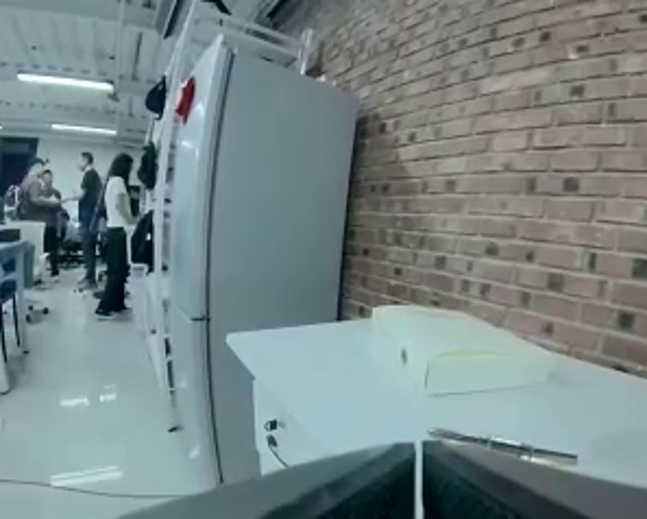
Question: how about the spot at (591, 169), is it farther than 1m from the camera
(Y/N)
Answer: N.

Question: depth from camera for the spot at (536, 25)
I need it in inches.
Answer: 26.7in.

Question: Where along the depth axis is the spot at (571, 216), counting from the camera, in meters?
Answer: 0.618m.

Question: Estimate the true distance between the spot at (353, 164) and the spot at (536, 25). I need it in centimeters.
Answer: 84.8cm.

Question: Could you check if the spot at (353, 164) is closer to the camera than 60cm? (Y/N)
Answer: N.

